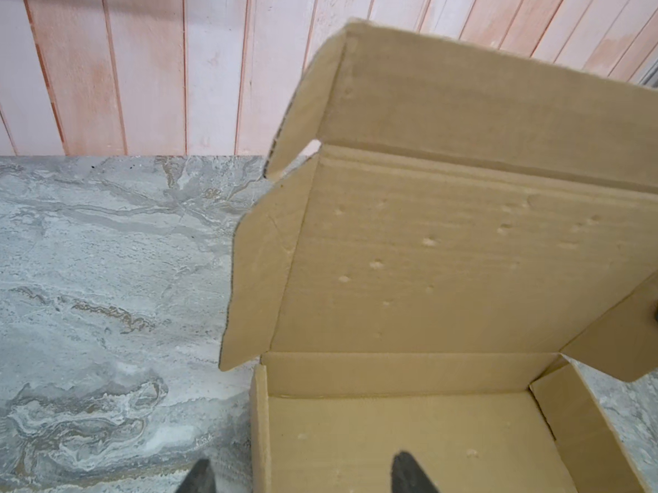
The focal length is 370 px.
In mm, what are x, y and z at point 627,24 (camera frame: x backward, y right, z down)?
(-611, 444, -310)

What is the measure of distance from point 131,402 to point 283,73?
376 mm

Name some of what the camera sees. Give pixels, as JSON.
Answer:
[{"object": "tray floor", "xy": [451, 492]}]

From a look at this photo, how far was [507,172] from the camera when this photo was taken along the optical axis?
0.628 ft

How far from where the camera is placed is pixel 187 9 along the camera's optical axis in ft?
1.259

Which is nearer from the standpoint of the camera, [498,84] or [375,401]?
[498,84]

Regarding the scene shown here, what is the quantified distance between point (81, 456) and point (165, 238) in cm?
19.9

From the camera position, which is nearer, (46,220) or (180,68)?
(46,220)

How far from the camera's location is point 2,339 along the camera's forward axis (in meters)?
0.274

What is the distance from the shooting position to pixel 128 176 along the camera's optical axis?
42.4 centimetres

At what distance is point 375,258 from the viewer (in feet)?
0.706

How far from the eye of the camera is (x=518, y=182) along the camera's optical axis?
0.197 m

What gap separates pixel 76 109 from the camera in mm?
401

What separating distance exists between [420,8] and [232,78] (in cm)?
24.3

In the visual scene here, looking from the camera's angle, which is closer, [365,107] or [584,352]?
[365,107]

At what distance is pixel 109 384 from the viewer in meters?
0.276

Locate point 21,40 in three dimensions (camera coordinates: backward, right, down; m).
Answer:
(-0.347, -0.296, -0.185)

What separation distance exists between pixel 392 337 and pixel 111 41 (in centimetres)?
38.6
